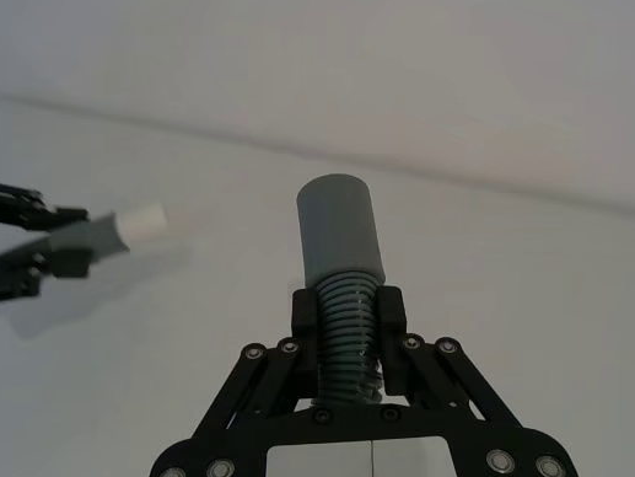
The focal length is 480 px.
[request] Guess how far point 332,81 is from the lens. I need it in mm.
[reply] 390 millimetres
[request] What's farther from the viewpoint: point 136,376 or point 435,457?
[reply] Point 136,376
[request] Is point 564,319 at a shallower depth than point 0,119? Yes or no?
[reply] Yes
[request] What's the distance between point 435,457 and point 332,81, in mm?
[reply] 334 millimetres
